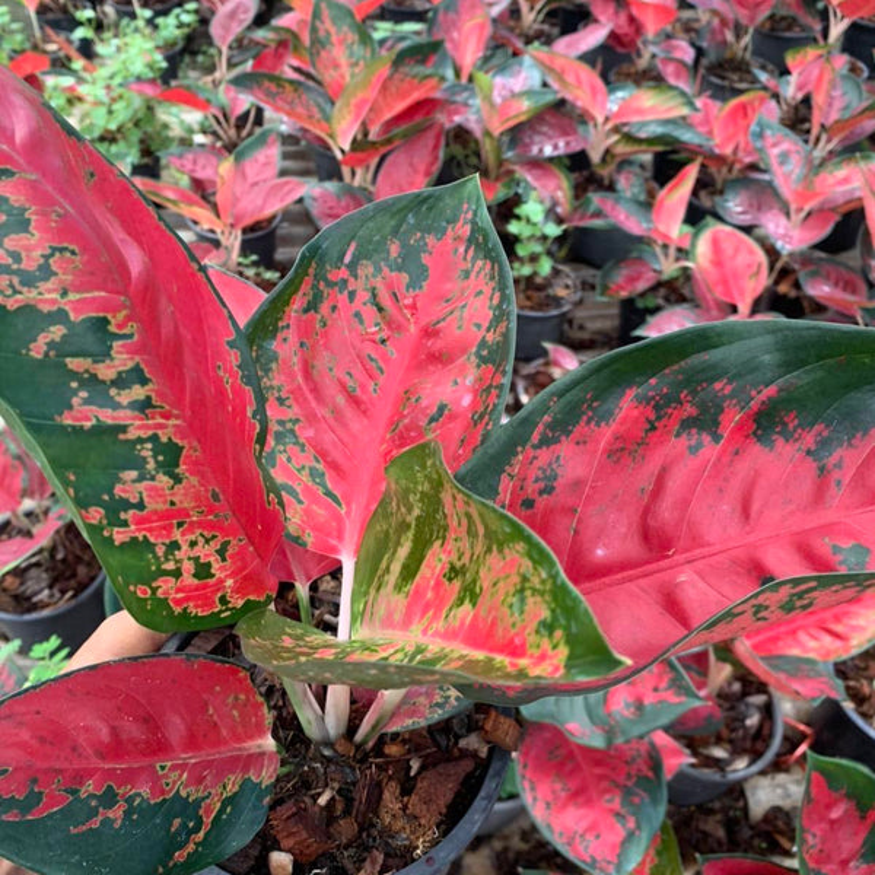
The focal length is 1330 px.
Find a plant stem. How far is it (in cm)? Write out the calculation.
Location: (343, 635)
Edge pixels: (334, 740), (349, 557)
Apparent size = √((349 − 334)² + (740 − 557)²) = 184 px
Real size ≈ 8.0 cm
Depth = focal length × real size / apparent size = 1330 × 8.0 / 184 = 57.8 cm
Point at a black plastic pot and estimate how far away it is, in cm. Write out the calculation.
Location: (722, 780)
Edge pixels: (671, 802), (782, 732)
Apparent size = √((782 − 671)² + (802 − 732)²) = 131 px
Real size ≈ 8.8 cm
Depth = focal length × real size / apparent size = 1330 × 8.8 / 131 = 89.3 cm
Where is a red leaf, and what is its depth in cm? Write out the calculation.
Location: (379, 355)
Edge pixels: (298, 535), (461, 183)
Apparent size = √((461 − 298)² + (535 − 183)²) = 388 px
Real size ≈ 15.8 cm
Depth = focal length × real size / apparent size = 1330 × 15.8 / 388 = 54.2 cm
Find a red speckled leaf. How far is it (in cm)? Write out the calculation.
Location: (441, 600)
Edge pixels: (239, 623), (578, 597)
Apparent size = √((578 − 239)² + (623 − 597)²) = 340 px
Real size ≈ 11.3 cm
Depth = focal length × real size / apparent size = 1330 × 11.3 / 340 = 44.2 cm
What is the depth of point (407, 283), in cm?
53.2
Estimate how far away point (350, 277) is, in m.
0.535
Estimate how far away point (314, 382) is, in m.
0.547
